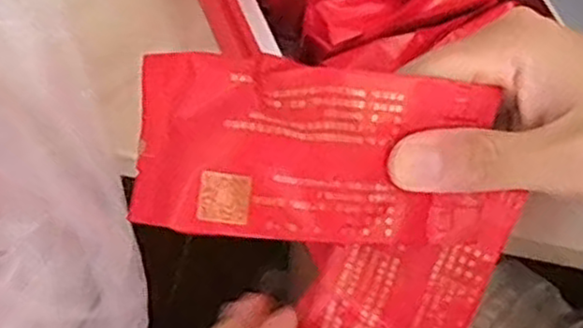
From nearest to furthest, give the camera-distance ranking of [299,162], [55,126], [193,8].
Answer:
1. [299,162]
2. [55,126]
3. [193,8]

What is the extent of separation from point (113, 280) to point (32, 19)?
0.14 metres

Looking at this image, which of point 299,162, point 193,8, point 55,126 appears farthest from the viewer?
point 193,8

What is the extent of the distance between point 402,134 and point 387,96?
0.01 metres

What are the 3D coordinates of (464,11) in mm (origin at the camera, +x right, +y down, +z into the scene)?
(93, -81, 387)

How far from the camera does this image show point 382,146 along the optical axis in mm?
229

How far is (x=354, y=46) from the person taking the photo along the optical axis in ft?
1.23

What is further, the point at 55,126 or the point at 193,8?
the point at 193,8

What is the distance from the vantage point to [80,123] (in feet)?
1.11

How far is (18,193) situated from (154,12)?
175mm

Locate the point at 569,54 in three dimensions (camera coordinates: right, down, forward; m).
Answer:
(0.088, -0.035, 0.229)

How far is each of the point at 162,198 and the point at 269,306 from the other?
63 mm

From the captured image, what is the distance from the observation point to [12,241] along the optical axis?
304 mm

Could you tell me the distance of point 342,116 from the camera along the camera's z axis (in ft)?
0.72

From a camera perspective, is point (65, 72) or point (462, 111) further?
point (65, 72)

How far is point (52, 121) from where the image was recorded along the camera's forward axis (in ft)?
1.11

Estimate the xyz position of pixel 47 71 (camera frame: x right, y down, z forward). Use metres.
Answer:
(-0.118, -0.044, 0.349)

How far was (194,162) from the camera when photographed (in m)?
0.22

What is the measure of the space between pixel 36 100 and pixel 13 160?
33mm

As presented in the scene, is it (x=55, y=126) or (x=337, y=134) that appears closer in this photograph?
(x=337, y=134)

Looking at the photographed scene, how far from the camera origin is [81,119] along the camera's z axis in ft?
1.11

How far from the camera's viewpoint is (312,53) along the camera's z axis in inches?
14.64

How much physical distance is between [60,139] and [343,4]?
0.16 meters
